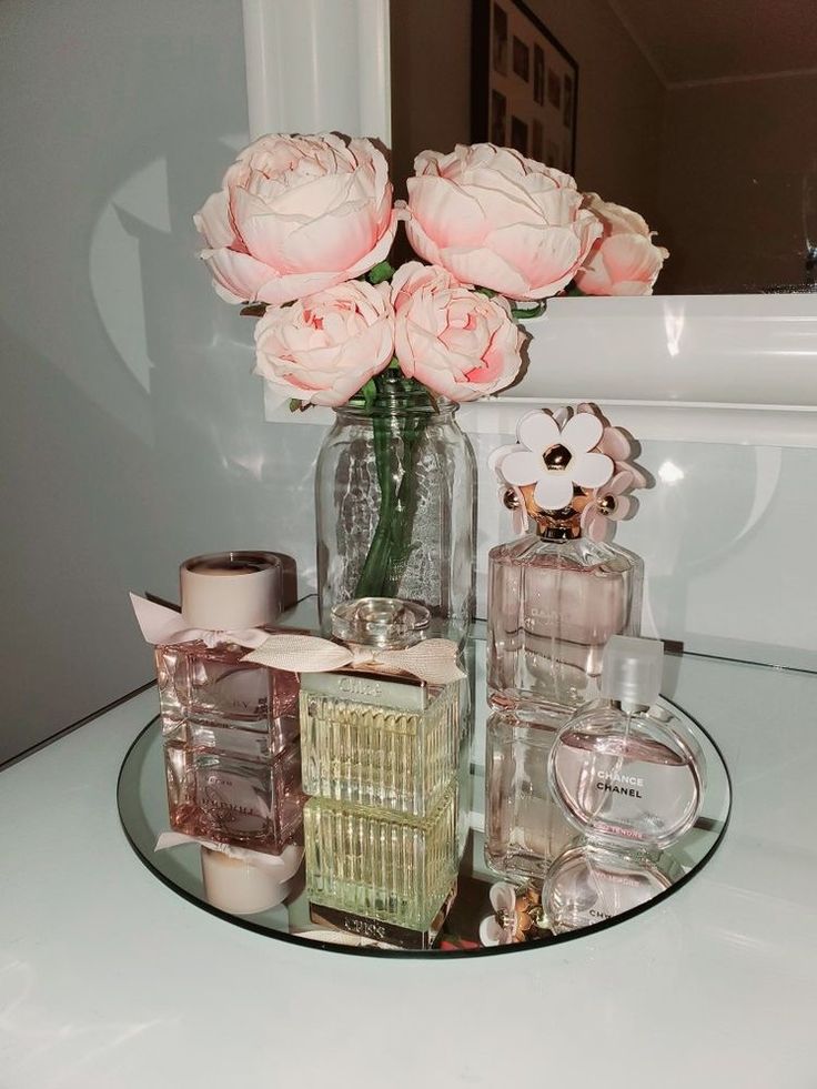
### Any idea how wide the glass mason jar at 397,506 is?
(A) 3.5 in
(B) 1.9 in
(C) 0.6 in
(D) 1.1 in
(A)

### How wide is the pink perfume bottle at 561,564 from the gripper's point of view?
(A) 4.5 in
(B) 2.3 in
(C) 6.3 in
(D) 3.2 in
(D)

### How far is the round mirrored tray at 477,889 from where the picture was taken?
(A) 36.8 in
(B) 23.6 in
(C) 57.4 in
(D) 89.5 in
(B)

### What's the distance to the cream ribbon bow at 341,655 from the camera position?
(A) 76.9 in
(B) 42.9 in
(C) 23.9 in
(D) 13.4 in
(C)

